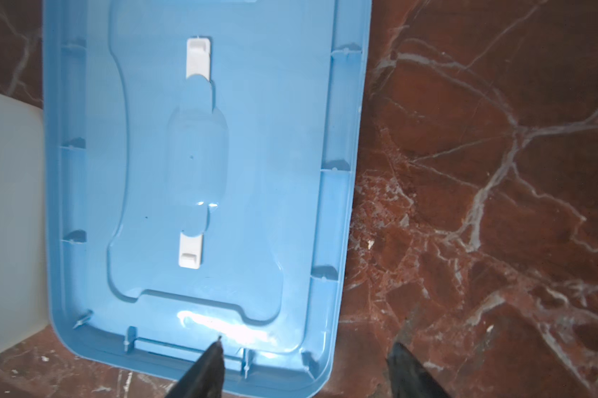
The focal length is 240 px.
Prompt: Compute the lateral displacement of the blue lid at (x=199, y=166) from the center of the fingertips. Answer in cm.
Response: 8.0 cm to the left

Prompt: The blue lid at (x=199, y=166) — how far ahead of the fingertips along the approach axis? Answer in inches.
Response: 4.9 in

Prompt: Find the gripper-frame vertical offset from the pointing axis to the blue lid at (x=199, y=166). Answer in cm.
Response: 3.4 cm up

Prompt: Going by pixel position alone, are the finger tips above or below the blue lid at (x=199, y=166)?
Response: below

